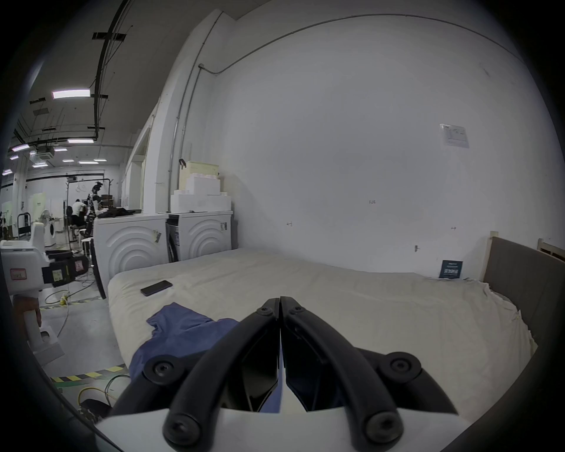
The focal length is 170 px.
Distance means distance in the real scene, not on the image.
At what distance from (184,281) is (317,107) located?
1.549 metres

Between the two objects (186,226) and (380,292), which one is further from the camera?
(186,226)

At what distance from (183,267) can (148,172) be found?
1874 millimetres

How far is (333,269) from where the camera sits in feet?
3.413

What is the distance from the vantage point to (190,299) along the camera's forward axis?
23.61 inches

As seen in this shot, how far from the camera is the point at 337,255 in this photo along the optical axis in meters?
1.170

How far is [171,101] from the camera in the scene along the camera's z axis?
4.868 ft

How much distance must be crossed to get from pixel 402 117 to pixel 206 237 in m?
1.816

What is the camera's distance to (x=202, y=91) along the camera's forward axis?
1.791 metres

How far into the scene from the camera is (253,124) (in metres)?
1.517

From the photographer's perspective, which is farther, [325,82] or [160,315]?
[325,82]

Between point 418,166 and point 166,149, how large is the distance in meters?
2.539

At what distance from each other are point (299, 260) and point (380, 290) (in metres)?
0.644

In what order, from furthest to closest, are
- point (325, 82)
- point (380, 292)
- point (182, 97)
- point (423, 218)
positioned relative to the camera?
point (182, 97) → point (325, 82) → point (423, 218) → point (380, 292)

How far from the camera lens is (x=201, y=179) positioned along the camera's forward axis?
1312mm

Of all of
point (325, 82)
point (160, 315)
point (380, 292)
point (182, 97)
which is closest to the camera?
point (160, 315)

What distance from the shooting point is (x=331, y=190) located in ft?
3.824

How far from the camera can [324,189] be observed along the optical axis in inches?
46.94

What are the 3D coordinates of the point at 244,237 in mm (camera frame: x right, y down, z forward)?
(-392, 109, 1690)

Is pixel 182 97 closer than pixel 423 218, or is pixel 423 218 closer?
pixel 423 218

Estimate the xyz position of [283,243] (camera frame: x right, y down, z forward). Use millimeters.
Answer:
(6, 146, 1426)

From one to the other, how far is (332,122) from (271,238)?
1.104 m

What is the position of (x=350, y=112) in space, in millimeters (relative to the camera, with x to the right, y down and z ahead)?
(513, -855, 1005)
